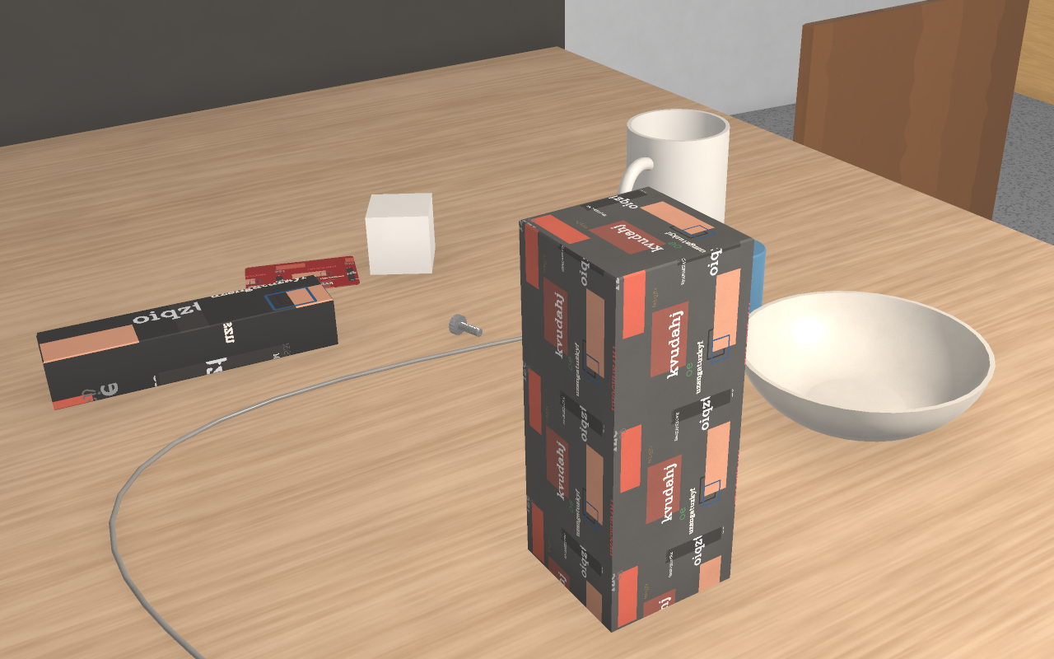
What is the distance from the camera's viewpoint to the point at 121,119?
4.213 feet

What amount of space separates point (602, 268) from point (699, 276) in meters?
0.04

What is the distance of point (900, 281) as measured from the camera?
910 mm

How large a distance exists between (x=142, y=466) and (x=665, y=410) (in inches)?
13.32

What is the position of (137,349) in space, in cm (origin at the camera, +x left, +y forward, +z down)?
(25.2, 77.8, 1.3)

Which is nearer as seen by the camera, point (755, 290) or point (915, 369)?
point (915, 369)

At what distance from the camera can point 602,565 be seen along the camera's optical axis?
56.7cm

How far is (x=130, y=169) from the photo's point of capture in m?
1.17

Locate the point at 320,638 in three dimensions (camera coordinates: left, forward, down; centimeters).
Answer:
(9.9, 57.9, 14.9)

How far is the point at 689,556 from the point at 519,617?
0.291 feet

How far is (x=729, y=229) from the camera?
0.53 metres

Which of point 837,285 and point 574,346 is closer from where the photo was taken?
point 574,346

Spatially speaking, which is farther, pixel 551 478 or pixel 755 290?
pixel 755 290

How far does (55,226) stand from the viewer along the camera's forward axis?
1.04 meters

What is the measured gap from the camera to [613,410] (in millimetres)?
520

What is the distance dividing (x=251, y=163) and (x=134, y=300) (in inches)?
11.71

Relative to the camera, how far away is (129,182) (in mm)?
1133

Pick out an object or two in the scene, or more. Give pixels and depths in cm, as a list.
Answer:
- bowl (865, 363): 78.6 cm
